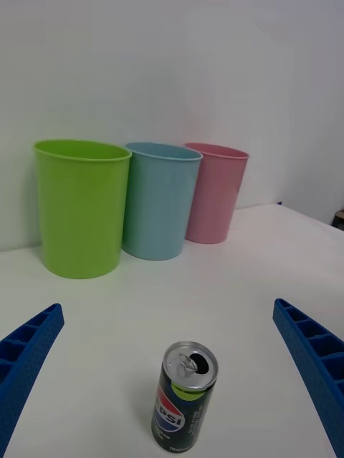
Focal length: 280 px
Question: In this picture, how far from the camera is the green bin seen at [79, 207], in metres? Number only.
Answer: 0.454

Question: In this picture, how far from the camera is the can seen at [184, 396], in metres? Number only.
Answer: 0.243

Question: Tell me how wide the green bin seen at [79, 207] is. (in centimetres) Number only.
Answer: 14.5

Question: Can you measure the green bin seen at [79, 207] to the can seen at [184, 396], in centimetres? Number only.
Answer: 32.1

